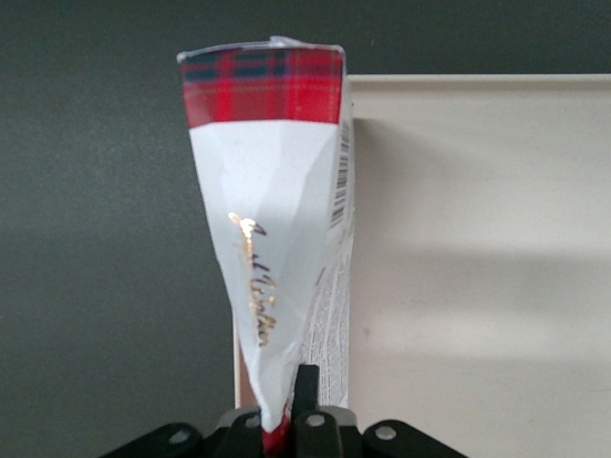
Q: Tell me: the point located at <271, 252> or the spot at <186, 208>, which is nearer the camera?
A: the point located at <271, 252>
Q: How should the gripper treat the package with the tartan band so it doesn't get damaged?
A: Hold it with a light, steady grip, because its thin walls already look pinched and could crumple further.
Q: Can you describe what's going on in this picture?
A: A black gripper at the bottom of the view is pinching a white package with red plaid at its top and shiny gold script on its front. Behind it are a dark grey surface on the left and a pale, shallow tray or box on the right.
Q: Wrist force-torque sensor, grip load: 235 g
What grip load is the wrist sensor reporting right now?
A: The wrist sensor reports a grip load of 235 g.
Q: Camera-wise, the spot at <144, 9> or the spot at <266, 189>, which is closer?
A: the spot at <266, 189>
